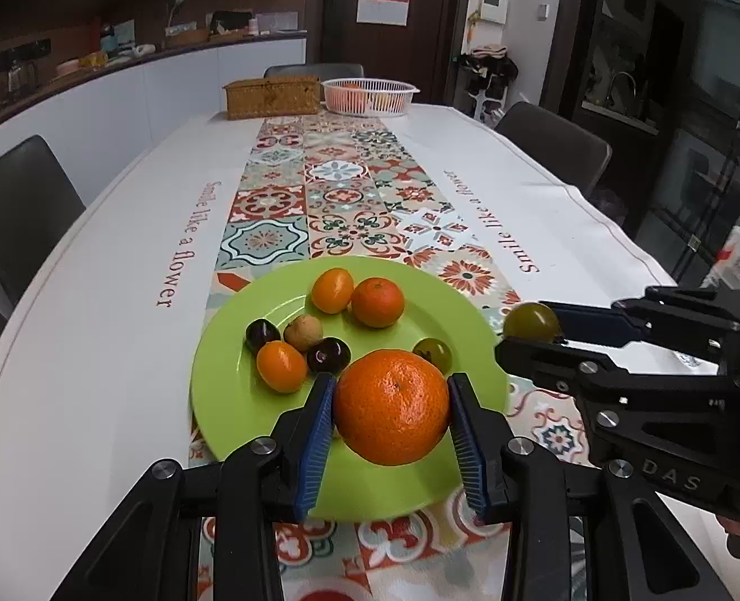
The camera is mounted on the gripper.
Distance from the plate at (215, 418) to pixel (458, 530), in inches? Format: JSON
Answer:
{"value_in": 6.3}
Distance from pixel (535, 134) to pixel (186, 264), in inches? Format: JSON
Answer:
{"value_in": 29.6}
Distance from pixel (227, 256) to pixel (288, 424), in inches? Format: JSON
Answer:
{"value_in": 11.3}
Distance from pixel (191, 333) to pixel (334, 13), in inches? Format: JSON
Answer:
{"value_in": 88.2}
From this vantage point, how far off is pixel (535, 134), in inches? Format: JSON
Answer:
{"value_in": 26.2}
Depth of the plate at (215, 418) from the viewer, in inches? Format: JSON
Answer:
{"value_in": 7.4}
